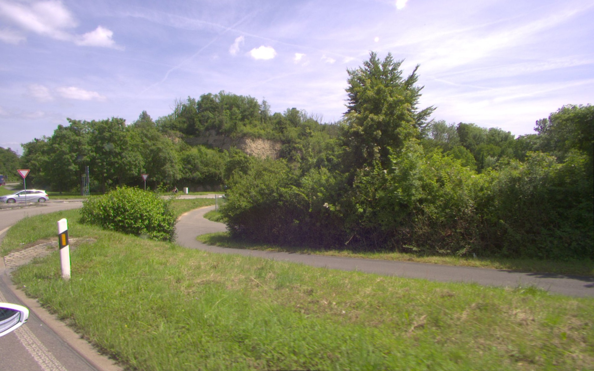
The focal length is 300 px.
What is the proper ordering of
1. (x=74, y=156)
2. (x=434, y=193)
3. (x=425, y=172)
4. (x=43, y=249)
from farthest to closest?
(x=74, y=156) → (x=425, y=172) → (x=434, y=193) → (x=43, y=249)

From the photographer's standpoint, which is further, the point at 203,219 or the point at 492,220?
the point at 203,219

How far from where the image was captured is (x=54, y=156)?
47.8 metres

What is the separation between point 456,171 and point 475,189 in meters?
1.50

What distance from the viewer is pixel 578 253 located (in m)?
8.43

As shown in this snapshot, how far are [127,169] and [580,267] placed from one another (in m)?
57.4

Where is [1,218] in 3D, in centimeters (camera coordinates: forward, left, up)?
(1618, 1579, -140)

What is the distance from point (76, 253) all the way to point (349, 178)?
11.0 meters

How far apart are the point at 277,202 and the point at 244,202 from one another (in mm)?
2380

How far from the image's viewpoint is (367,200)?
12.7m

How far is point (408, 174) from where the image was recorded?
12.6m

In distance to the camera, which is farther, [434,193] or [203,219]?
[203,219]

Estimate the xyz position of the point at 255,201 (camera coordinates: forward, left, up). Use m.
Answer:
(16.47, 2.27, -0.52)

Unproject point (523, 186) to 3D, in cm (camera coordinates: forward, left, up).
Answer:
(918, -683, 14)

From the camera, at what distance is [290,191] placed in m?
14.3

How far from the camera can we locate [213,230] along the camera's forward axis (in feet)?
82.5

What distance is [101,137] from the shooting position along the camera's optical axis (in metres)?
53.0

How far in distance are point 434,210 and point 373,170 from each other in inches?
128

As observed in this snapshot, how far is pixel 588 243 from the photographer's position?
797cm

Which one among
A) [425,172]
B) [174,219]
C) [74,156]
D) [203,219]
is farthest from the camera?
[74,156]

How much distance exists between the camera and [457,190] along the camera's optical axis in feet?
34.1

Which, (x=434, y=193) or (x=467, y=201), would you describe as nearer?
(x=467, y=201)

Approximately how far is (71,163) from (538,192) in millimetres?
58465
